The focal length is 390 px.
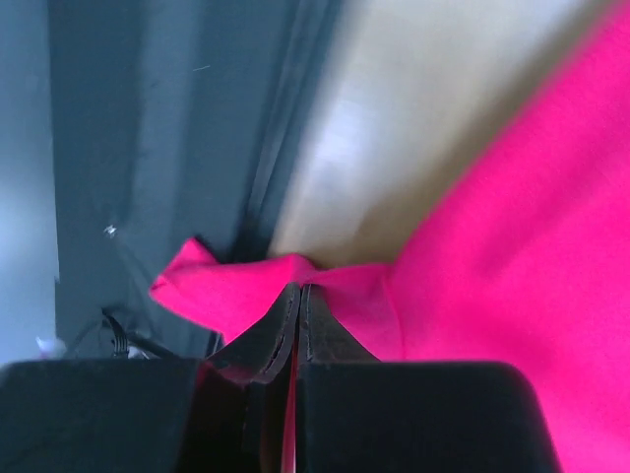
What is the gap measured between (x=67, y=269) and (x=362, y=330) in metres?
0.224

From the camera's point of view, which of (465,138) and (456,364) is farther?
(465,138)

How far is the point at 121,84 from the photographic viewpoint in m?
0.192

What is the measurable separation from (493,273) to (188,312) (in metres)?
0.164

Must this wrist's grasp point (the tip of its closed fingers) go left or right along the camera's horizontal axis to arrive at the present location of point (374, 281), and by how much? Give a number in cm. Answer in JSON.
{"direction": "right", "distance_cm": 3.1}

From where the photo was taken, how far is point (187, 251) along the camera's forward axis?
22.0 cm

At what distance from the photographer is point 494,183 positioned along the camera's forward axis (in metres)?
0.141

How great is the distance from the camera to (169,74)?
18.1 cm

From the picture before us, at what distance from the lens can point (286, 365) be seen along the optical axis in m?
0.076

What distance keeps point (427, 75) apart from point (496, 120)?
0.100 ft

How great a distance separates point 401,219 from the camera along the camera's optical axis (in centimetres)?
17.2

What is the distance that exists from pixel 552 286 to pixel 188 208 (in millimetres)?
175

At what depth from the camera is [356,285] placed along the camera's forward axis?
17.0 cm

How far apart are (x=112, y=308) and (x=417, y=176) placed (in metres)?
0.233

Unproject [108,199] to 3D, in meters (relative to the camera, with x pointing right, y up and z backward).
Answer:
(-0.124, 0.024, -0.229)

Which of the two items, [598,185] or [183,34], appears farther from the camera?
[183,34]

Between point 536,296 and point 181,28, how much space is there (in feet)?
0.607

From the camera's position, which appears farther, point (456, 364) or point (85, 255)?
point (85, 255)

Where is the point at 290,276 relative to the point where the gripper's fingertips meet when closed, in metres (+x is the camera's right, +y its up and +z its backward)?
(-0.007, 0.001, -0.038)

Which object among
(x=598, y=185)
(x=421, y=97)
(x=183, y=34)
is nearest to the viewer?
(x=598, y=185)

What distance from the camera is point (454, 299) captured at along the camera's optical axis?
0.160 metres

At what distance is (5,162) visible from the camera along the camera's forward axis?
24.8 cm

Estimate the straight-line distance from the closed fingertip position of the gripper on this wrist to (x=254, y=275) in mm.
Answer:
54

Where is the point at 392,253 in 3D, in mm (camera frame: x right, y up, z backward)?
(35, -7, -181)

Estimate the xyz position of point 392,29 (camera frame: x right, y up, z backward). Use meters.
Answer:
(0.028, 0.077, -0.142)

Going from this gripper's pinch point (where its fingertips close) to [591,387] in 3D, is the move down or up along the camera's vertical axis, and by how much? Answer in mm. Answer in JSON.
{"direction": "down", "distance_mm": 39}

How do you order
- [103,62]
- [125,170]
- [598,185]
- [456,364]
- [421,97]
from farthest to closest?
[125,170] > [103,62] > [421,97] > [598,185] > [456,364]
